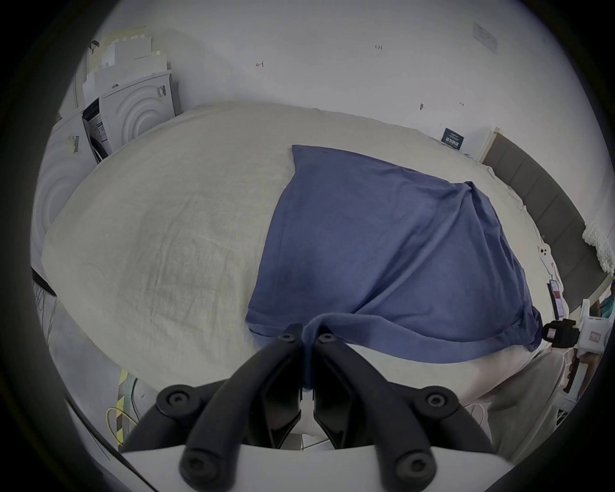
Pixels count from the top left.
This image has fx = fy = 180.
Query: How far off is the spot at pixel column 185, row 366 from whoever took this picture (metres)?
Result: 0.126m.
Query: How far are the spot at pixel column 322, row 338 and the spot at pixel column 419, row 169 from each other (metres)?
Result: 0.532m.
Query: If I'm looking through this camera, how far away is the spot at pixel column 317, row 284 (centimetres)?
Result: 19.8cm.
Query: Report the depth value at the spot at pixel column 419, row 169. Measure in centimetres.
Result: 42.7cm.
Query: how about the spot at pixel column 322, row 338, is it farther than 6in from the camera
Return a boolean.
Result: False
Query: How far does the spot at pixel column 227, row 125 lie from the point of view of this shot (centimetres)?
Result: 49.6cm.
